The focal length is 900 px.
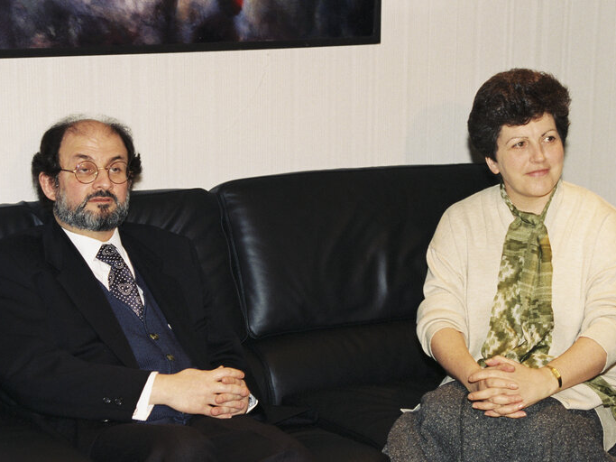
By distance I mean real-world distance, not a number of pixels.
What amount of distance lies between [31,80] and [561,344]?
1676 millimetres

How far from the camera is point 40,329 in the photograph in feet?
7.16

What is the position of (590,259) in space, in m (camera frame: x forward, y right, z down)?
(2.39, 0.75, 0.08)

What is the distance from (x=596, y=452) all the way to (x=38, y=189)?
1.62m

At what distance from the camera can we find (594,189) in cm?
366

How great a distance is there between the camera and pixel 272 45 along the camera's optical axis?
297 centimetres

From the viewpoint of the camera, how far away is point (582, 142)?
358 centimetres

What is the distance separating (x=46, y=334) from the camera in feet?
7.19

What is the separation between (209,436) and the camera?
217cm

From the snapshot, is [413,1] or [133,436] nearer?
[133,436]

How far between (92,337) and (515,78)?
1.31 meters

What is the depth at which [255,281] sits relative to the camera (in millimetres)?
2701

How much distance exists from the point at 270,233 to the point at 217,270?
0.20m

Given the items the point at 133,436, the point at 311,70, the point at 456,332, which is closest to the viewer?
the point at 133,436

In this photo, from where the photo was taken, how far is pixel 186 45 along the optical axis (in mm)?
2827

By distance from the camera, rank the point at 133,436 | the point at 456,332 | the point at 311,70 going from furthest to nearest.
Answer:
1. the point at 311,70
2. the point at 456,332
3. the point at 133,436

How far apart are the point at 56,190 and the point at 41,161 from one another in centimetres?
11

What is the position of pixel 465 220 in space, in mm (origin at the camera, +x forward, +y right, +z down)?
(2566, 448, -29)

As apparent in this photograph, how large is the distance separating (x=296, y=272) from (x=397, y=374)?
1.45 feet

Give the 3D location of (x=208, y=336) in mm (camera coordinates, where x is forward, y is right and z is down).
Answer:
(2495, -273, 289)

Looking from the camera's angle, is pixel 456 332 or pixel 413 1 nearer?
pixel 456 332

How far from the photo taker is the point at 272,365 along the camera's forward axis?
263 centimetres

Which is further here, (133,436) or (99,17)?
(99,17)
